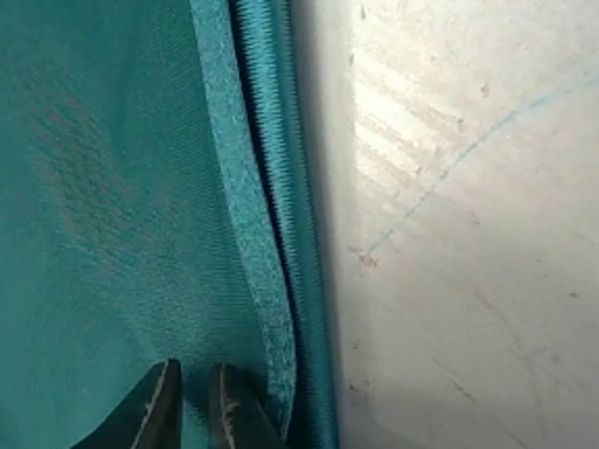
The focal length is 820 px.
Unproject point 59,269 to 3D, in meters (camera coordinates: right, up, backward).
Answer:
(-0.057, -0.011, -0.188)

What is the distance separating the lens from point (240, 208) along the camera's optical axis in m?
0.14

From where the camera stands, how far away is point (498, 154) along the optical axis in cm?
10.7

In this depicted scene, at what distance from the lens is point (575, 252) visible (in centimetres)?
10.1

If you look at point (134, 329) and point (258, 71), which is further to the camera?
point (134, 329)

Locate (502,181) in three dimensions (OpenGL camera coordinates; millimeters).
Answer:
(26, 5, -107)

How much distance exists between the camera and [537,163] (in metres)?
0.10

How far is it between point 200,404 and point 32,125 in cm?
8.0

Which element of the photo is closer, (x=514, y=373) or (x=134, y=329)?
(x=514, y=373)

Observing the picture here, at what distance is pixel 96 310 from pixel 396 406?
82 mm

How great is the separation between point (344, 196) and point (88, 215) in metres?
0.07

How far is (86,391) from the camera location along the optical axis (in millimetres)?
187

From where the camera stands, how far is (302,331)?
0.431 feet

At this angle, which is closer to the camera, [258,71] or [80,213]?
[258,71]

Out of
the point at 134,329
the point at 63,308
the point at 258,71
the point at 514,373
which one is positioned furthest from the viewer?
the point at 63,308

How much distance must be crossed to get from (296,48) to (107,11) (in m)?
0.05

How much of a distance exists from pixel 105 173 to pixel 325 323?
65mm

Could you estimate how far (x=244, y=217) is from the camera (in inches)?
5.37

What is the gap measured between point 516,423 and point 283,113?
0.06 metres

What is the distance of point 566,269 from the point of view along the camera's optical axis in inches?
4.02

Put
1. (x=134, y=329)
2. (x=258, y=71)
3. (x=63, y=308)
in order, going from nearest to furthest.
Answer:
(x=258, y=71) < (x=134, y=329) < (x=63, y=308)

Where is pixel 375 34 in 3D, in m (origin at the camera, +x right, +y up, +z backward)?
(0.010, 0.027, -0.119)

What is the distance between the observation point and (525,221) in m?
0.10
